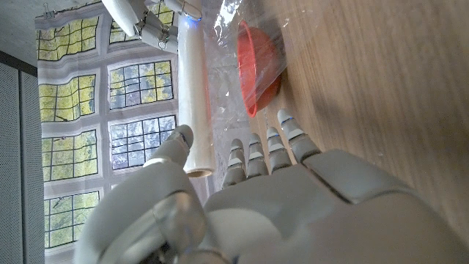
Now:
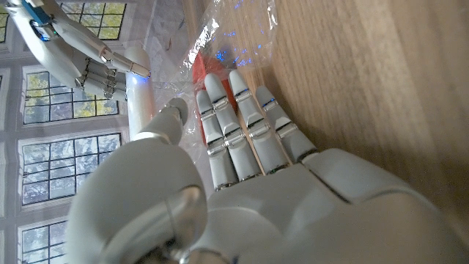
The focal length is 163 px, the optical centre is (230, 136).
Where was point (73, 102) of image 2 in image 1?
[140, 90]
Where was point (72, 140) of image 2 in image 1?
[141, 121]
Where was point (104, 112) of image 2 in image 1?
[162, 97]
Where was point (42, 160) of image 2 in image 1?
[123, 136]
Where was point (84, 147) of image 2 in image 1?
[149, 126]
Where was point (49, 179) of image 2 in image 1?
[127, 151]
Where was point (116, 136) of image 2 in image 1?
[172, 118]
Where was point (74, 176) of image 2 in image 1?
[143, 150]
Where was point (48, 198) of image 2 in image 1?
[128, 165]
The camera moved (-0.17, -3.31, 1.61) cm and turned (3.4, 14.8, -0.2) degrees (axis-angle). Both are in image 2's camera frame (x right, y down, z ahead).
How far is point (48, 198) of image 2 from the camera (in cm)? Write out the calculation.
Match in image 1: (128, 165)
Lens distortion: small, but non-square pixels can throw off triangulation
Depth ≈ 49.2 cm
